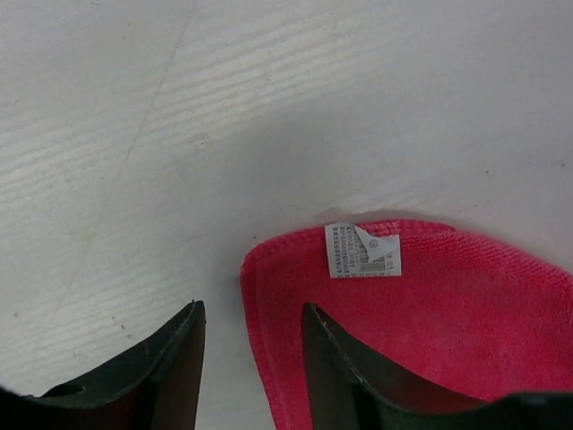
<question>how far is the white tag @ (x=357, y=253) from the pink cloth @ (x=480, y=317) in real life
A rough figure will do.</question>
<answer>Around 6 cm.</answer>
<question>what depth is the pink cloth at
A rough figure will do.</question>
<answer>Around 16 cm.</answer>
